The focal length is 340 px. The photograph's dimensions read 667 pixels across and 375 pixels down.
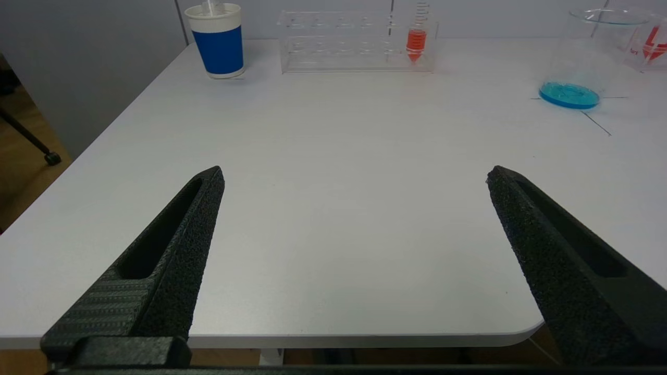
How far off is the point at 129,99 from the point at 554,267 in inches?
36.58

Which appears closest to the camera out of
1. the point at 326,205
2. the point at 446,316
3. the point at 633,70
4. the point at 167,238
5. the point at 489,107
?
the point at 167,238

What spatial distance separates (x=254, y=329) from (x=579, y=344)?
18.6 centimetres

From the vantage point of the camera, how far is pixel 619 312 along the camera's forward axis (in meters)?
0.064

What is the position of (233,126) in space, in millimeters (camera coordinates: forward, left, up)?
(413, 119, 72)

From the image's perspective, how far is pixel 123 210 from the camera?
0.303 m

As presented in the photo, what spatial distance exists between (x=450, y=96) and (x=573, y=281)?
431 mm

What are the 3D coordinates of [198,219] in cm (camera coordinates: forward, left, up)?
(9.7, 3.8, -1.0)

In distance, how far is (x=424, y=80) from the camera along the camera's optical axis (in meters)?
0.507

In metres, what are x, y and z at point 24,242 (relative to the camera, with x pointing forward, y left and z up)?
(0.277, 0.254, -0.048)

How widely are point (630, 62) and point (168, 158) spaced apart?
2.332 ft

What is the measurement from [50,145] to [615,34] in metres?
2.416

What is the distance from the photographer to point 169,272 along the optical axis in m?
0.079

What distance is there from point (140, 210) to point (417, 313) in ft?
0.823

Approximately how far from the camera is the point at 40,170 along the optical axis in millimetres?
1698

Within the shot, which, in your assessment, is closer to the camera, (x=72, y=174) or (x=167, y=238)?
(x=167, y=238)

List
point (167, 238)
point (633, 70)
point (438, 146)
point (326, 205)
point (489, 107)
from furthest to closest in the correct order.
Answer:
point (633, 70) → point (489, 107) → point (438, 146) → point (326, 205) → point (167, 238)

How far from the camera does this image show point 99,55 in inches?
28.81

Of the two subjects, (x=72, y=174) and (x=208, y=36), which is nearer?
(x=72, y=174)

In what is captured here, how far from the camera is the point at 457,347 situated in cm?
22.0

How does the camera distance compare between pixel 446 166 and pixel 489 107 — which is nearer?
pixel 446 166

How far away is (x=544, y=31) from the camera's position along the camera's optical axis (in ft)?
2.154

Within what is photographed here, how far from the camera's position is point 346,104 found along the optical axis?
451 mm
